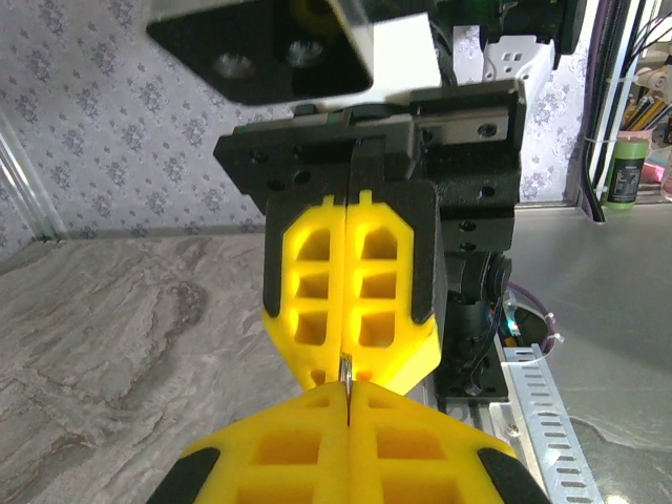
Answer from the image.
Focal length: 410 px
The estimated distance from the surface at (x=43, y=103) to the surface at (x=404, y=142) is 82.8 centimetres.
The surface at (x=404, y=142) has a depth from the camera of 12.0 centimetres.
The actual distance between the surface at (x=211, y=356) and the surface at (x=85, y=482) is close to 16.5 centimetres.
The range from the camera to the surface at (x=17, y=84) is 69.2 centimetres.
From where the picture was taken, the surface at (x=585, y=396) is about 39.6 centimetres away.
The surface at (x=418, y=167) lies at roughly 12.5 centimetres from the camera.
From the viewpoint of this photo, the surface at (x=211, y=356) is 48.6 centimetres away.
